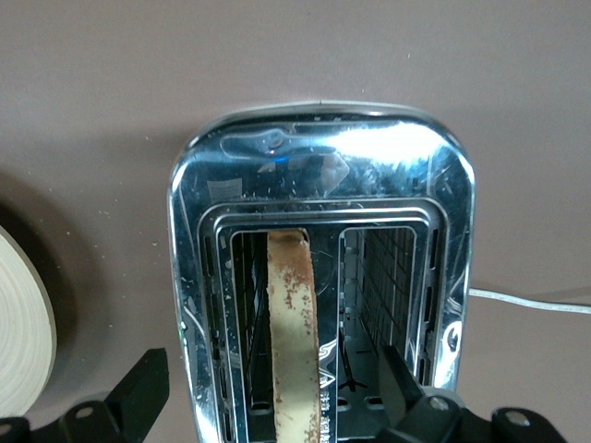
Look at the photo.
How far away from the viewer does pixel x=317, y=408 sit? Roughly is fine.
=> 16 centimeters
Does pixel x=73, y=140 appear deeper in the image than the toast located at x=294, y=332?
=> yes
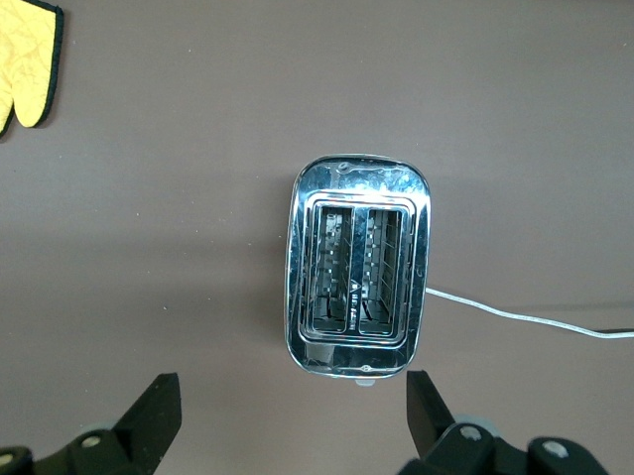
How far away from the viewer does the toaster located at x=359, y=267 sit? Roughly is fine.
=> 42 centimeters
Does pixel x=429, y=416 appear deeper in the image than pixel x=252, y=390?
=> no
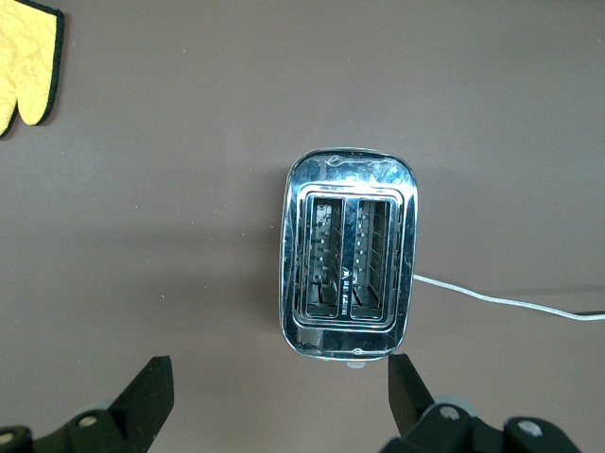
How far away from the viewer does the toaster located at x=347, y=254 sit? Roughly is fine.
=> 42 centimeters
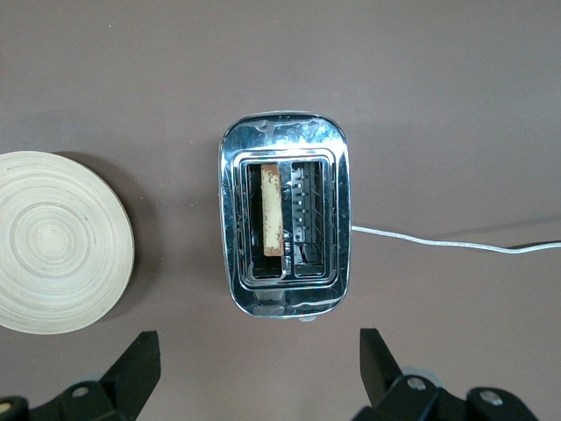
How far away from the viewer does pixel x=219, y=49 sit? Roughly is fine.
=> 54 centimeters
